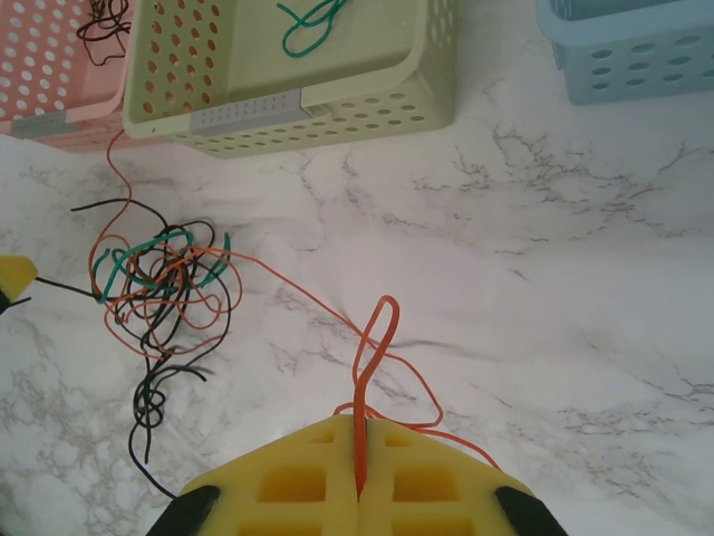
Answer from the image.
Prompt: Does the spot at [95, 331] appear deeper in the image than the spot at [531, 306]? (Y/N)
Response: Y

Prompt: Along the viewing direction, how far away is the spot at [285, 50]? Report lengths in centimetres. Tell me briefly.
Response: About 33.6 centimetres from the camera.

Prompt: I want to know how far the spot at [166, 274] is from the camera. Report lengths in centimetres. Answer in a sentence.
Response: That's 33.0 centimetres.

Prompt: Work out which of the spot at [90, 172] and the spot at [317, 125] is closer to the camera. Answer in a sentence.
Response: That's the spot at [317, 125].

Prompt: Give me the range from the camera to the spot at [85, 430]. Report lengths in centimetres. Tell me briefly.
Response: Roughly 40.0 centimetres.

